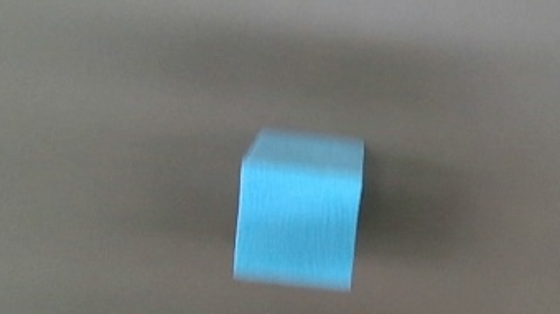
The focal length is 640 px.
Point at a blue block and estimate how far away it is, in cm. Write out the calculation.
Location: (302, 180)
Edge pixels: (239, 203), (359, 215)
Size in pixels = √((359 − 239)² + (215 − 203)²) = 121 px
Actual size ≈ 5.8 cm
Distance = focal length × actual size / size in pixels = 640 × 5.8 / 121 = 30.7 cm
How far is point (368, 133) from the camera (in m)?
0.363
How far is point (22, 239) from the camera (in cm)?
38.8
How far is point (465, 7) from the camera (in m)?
0.341
